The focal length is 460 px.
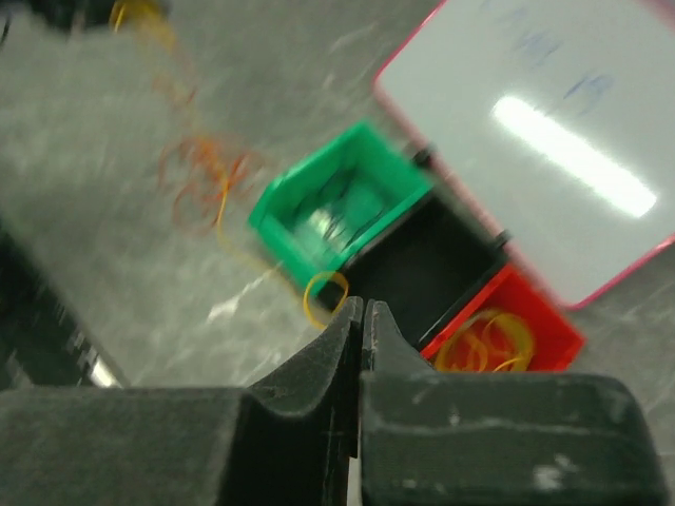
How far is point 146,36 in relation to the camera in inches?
26.30

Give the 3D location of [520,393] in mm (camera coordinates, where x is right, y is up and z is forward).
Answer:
(13, -10, 31)

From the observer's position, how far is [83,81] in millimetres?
634

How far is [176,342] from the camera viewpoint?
52.2 cm

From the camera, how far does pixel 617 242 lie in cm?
48.7

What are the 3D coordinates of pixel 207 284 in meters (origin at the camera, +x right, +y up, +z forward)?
(-0.148, -0.036, 0.547)

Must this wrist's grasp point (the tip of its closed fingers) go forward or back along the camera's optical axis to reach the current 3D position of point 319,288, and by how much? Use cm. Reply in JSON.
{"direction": "forward", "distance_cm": 36.0}

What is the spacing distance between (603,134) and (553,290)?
0.623ft

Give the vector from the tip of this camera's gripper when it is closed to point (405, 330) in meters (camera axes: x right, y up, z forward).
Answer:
(0.071, -0.074, 0.389)

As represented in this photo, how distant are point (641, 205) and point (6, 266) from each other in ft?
2.31

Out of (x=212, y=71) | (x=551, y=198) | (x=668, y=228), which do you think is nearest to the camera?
(x=668, y=228)

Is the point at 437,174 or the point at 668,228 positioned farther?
the point at 437,174

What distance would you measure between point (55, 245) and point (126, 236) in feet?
0.24

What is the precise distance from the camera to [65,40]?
2.150 ft

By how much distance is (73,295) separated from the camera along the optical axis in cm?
53.4

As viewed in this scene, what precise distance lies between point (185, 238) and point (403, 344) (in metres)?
0.51

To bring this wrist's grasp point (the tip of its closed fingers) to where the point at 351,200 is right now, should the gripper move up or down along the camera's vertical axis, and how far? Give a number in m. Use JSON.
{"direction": "up", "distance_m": 0.085}

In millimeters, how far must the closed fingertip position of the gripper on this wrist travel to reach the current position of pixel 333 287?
357

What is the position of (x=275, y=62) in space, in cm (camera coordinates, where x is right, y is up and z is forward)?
(-8.7, 27.5, 67.0)

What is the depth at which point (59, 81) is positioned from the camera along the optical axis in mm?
632

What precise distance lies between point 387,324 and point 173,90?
2.040ft

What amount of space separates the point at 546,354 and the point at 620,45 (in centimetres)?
36.2

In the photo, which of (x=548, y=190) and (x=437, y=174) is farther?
(x=437, y=174)

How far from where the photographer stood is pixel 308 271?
0.51 metres

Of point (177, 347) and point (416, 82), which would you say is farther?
point (416, 82)

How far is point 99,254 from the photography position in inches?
21.74

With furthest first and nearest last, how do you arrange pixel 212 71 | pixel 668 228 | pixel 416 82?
pixel 212 71 > pixel 416 82 > pixel 668 228
